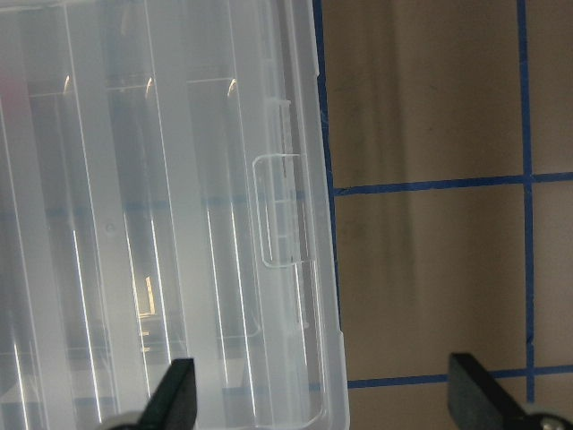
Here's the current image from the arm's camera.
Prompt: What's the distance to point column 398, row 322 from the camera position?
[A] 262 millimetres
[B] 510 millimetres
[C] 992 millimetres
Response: [B] 510 millimetres

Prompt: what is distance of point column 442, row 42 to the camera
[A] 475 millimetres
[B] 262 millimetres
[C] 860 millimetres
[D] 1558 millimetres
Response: [A] 475 millimetres

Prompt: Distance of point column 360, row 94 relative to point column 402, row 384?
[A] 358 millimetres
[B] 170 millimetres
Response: [A] 358 millimetres

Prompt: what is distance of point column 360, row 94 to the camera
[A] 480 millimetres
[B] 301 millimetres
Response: [A] 480 millimetres

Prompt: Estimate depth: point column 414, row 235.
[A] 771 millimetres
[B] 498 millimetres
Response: [B] 498 millimetres

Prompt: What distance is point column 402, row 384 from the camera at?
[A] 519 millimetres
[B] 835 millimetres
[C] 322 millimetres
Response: [A] 519 millimetres

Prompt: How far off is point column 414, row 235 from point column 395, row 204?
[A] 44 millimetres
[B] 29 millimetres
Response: [A] 44 millimetres

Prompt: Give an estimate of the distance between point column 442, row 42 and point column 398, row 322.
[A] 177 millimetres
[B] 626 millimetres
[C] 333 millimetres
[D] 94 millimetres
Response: [C] 333 millimetres

